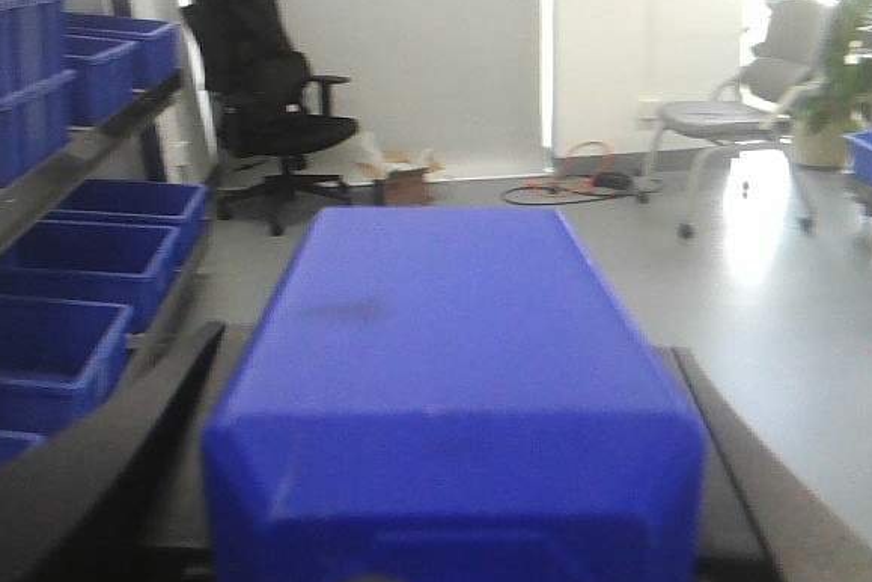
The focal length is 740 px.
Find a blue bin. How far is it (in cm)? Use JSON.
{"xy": [12, 18], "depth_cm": 122.5}
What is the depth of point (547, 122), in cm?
352.5
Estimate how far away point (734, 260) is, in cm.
262.5
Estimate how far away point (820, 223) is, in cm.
286.8
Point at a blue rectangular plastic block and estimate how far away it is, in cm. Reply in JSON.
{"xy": [448, 418], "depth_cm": 7.0}
